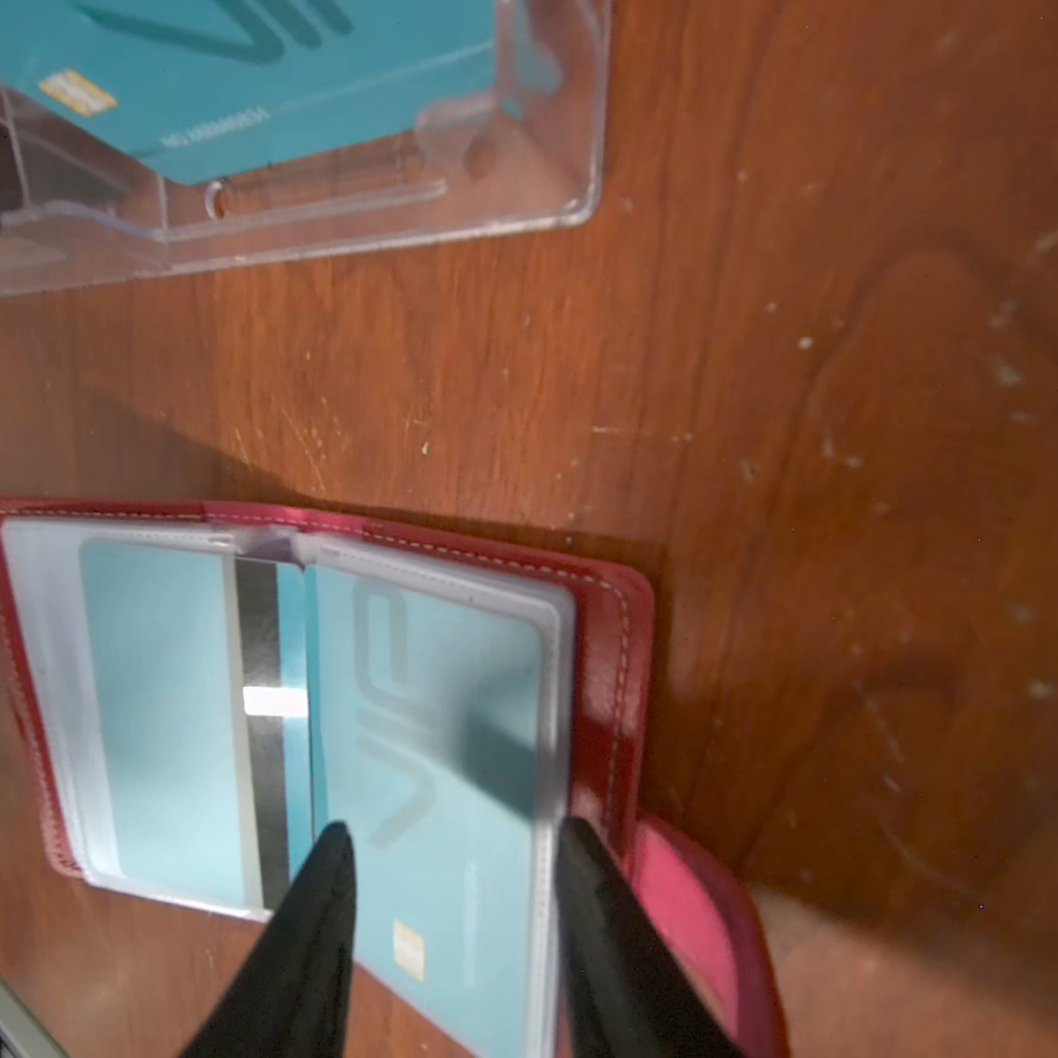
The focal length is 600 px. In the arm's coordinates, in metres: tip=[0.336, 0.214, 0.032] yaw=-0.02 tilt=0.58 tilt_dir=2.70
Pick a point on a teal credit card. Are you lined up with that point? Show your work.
Teal credit card: pixel (428, 670)
Spot straight below the gripper: (490, 798)
Gap right in the picture ~ -0.013 m
Gap up in the picture ~ 0.020 m
Picture right, in the arm's axes = (cos(yaw), sin(yaw)) = (cos(-0.02), sin(-0.02)) = (1.000, -0.020)
Picture up, in the arm's axes = (-sin(yaw), cos(yaw)) = (0.020, 1.000)
Move = gap right * picture right + gap up * picture up = -0.013 * (1.000, -0.020) + 0.020 * (0.020, 1.000) = (-0.013, 0.020) m
Goal = tip + move = (0.336, 0.214) + (-0.013, 0.020) = (0.323, 0.234) m
Distance to move = sqrt((-0.013)**2 + 0.020**2) = 0.024 m
Lined up (within 0.02 m)? 0.024 >= 0.02, so no
